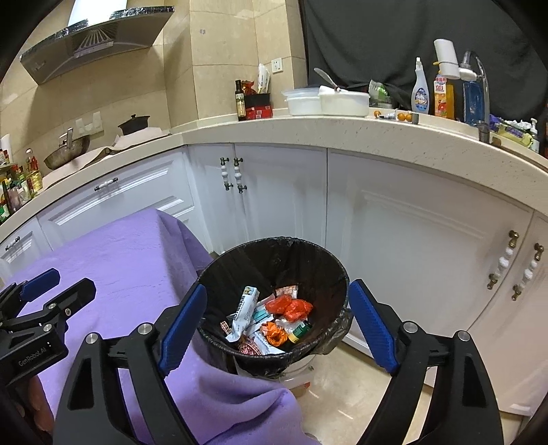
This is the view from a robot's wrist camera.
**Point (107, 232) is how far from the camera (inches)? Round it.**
16

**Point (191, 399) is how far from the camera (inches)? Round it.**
5

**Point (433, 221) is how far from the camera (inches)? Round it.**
12

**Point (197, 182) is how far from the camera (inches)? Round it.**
38

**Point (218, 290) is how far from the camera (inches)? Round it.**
16

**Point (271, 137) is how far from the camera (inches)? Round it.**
18

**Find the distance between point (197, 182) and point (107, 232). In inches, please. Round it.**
24

